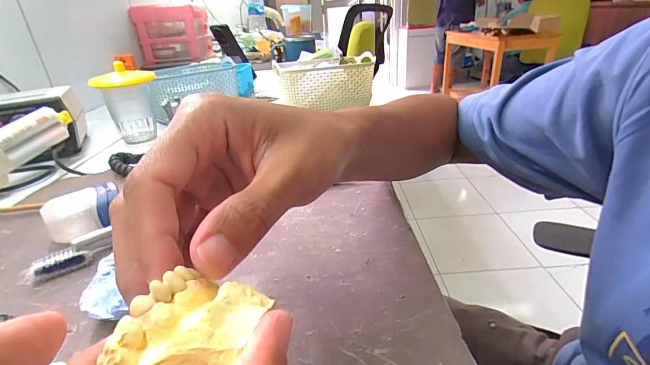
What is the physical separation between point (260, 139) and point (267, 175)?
0.066 feet

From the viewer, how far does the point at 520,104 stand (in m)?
0.293

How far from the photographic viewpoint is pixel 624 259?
9.73 inches

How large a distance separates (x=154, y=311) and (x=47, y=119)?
460 millimetres

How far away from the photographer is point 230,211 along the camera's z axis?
12.6cm

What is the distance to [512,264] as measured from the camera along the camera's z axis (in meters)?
1.348

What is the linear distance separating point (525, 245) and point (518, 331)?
1096 millimetres

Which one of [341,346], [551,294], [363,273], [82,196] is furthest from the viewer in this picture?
[551,294]

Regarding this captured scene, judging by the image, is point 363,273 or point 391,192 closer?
point 363,273

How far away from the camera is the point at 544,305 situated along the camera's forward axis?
1241 mm

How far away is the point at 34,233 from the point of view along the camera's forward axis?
30.4 centimetres

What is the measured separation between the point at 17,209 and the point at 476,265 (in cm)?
140.7

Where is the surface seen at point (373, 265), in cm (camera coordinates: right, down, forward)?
(3.4, 5.8, 24.0)

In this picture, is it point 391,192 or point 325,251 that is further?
point 391,192

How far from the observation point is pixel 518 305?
49.18 inches

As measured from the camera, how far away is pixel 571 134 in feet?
0.870

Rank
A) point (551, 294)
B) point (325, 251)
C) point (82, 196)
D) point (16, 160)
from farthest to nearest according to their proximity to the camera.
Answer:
1. point (551, 294)
2. point (16, 160)
3. point (82, 196)
4. point (325, 251)

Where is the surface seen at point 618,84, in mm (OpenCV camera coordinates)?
(192, -64, 225)

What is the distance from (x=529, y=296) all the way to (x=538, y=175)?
1181 mm

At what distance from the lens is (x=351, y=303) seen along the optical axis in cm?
21.0

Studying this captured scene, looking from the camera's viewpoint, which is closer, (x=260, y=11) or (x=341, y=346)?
(x=341, y=346)

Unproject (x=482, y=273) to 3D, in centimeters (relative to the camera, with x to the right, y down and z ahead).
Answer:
(61.0, 35.4, 133.5)

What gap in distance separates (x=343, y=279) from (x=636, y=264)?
202 millimetres
